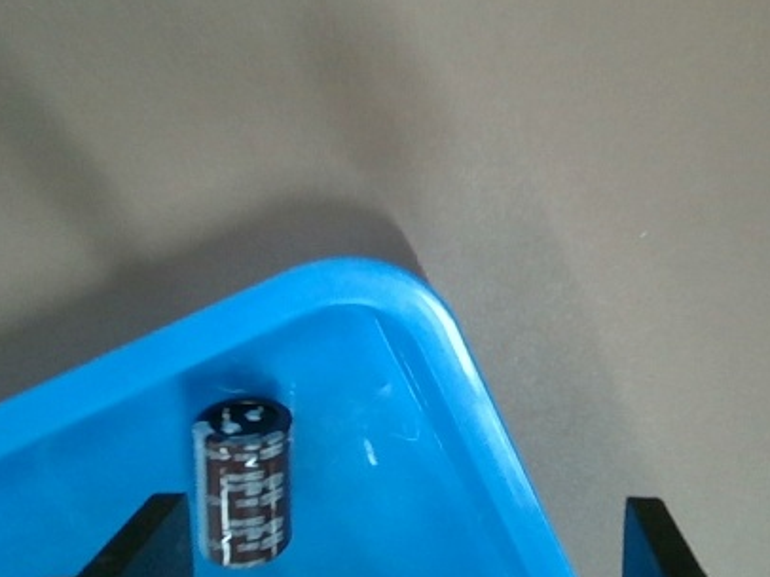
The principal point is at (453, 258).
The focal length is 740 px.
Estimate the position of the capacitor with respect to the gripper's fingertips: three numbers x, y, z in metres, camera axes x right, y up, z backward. -0.054, -0.007, -0.061
